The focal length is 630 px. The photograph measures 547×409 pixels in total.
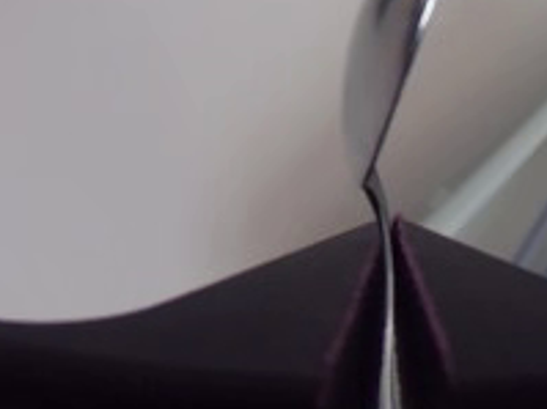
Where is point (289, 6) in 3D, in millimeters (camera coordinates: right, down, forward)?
(7, -102, 313)

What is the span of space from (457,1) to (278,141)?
0.524 ft

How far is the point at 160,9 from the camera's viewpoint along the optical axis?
0.957 feet

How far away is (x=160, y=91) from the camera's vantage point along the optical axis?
27.4 cm

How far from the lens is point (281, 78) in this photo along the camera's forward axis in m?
0.29

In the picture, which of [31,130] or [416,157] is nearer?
[31,130]

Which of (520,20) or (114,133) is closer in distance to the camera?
(114,133)

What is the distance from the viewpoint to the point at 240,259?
0.25 meters

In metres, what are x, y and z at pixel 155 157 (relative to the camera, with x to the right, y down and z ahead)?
(-0.050, -0.018, 0.261)

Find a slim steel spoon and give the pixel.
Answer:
(402, 20)

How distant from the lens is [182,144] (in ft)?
0.87

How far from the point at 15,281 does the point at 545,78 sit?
11.96 inches

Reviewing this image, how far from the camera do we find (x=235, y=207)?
0.26 m

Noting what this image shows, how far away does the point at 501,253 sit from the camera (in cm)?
28.0

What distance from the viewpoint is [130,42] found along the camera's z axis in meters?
0.28

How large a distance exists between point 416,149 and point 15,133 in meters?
0.18

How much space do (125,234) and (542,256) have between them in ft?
0.63

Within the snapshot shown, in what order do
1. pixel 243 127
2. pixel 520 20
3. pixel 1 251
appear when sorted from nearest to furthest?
pixel 1 251
pixel 243 127
pixel 520 20
